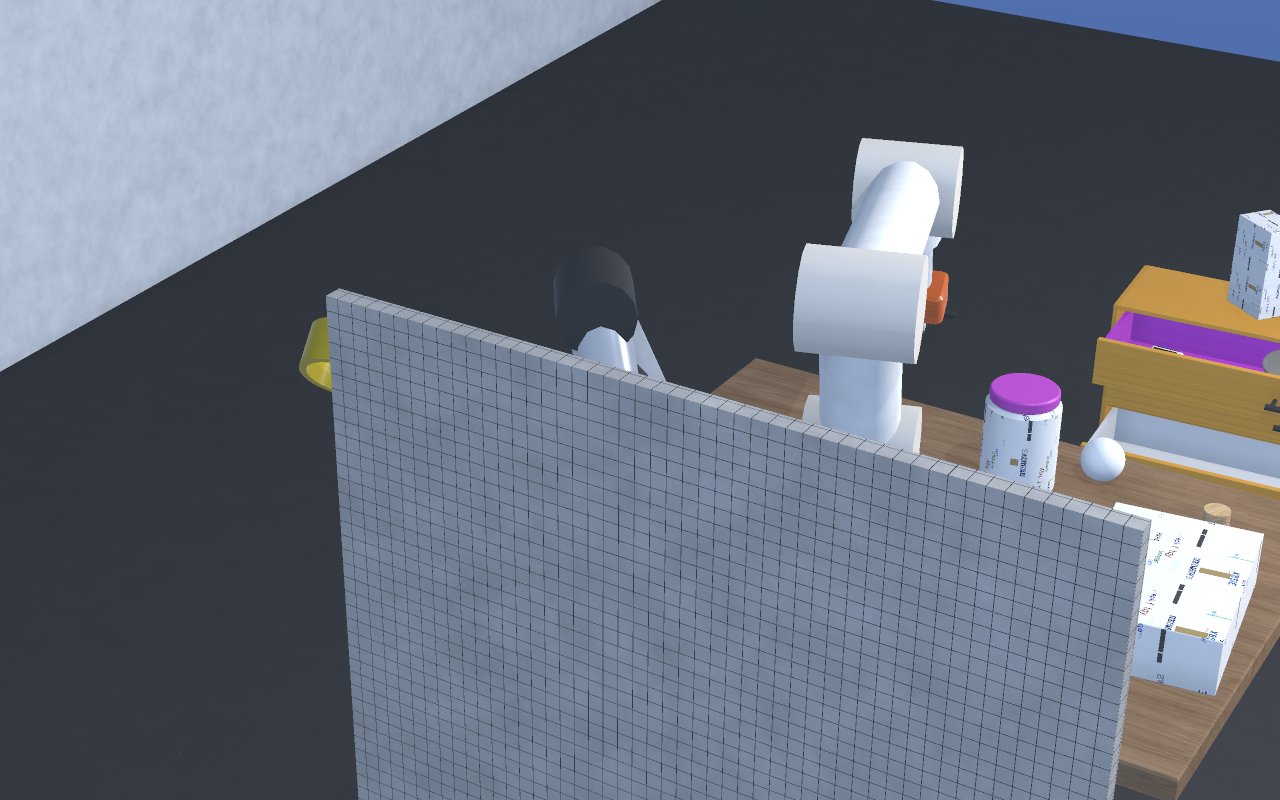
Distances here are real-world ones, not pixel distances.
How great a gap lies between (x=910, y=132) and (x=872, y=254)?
401.1 cm

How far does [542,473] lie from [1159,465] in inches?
80.23

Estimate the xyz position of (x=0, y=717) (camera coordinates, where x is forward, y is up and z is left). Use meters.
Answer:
(3.519, -0.523, 1.053)

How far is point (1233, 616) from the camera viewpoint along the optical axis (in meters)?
2.173

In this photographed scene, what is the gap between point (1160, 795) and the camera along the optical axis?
6.739 ft

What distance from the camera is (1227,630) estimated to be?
2.149 m

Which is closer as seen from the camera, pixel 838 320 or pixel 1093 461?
pixel 838 320

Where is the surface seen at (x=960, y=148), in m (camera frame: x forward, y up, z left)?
(2.500, 0.294, -0.375)

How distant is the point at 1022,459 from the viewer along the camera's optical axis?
2.472 meters

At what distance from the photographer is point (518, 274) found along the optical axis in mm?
5118

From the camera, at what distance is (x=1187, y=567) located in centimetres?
225.4

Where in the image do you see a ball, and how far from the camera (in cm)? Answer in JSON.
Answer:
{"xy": [1102, 459], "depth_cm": 251.6}

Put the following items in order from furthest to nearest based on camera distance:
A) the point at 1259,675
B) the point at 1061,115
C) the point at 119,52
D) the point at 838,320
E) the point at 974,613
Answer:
the point at 1061,115
the point at 119,52
the point at 1259,675
the point at 838,320
the point at 974,613

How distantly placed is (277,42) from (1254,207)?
252.9cm

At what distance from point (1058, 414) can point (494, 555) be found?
0.772 meters

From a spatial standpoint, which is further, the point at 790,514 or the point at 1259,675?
the point at 1259,675

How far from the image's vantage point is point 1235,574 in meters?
2.243

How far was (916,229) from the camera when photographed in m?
2.275
